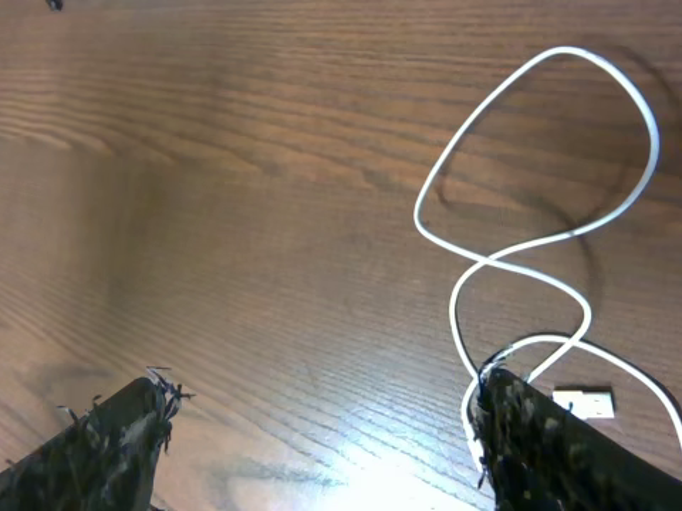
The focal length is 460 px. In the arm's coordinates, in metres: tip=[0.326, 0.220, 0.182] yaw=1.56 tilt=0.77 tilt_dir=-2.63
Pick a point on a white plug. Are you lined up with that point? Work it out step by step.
White plug: pixel (591, 405)
Where the gripper would land if it went straight down: (454, 381)
Error right in the picture ≈ 0.067 m
Error up in the picture ≈ -0.010 m
Picture right, in the arm's axes = (cos(yaw), sin(yaw)) = (cos(1.56), sin(1.56)) = (0.011, 1.000)
Picture up, in the arm's axes = (-sin(yaw), cos(yaw)) = (-1.000, 0.011)
Move = error right · picture right + error up · picture up = 0.067 · (0.011, 1.000) + (-0.010) · (-1.000, 0.011) = (0.011, 0.067) m
New position = tip + move = (0.326, 0.220) + (0.011, 0.067) = (0.337, 0.287) m
Length of the move = √(0.011² + 0.067²) = 0.068 m
Lined up (within 0.02 m)? 0.068 ≥ 0.02, so no
